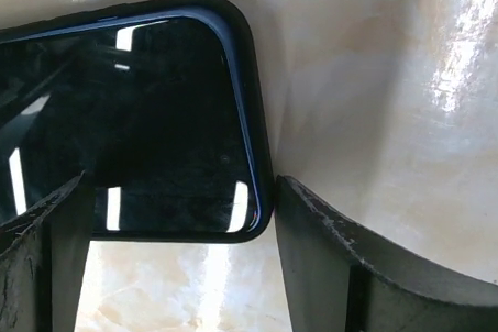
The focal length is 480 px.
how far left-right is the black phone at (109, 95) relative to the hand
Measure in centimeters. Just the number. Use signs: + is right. -2.2
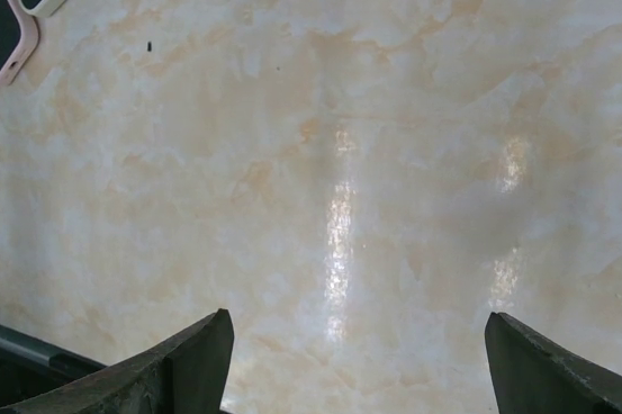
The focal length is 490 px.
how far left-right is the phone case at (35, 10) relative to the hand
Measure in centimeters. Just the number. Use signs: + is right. -24.2
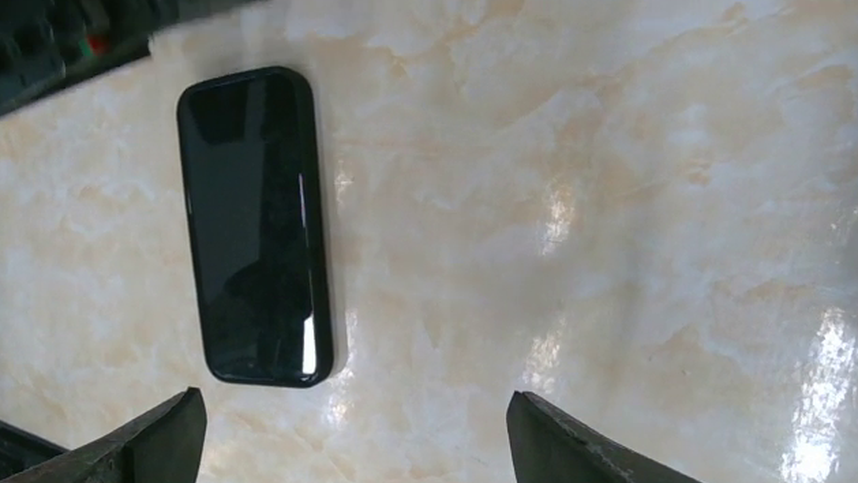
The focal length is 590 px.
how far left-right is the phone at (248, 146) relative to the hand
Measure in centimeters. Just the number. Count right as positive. -5.4
